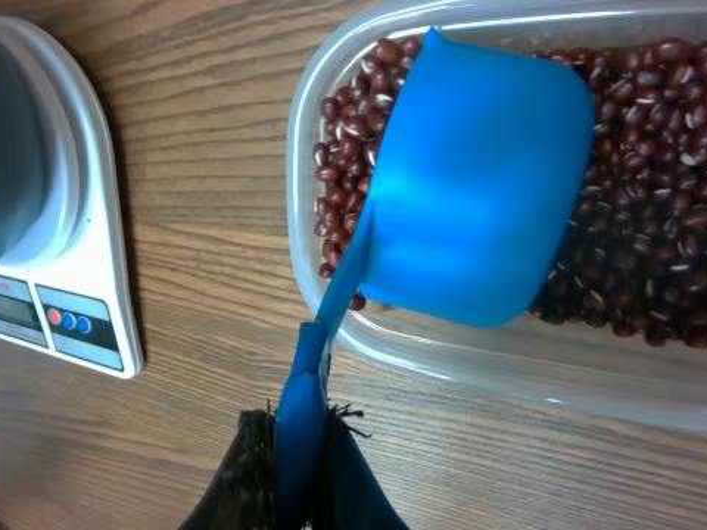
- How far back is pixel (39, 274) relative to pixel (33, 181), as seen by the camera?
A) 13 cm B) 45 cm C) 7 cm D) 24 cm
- C
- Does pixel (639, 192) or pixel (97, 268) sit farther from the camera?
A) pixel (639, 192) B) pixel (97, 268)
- B
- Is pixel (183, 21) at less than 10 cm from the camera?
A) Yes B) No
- B
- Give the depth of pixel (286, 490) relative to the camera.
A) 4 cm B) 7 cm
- B
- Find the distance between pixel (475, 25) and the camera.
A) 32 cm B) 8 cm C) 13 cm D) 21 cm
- C
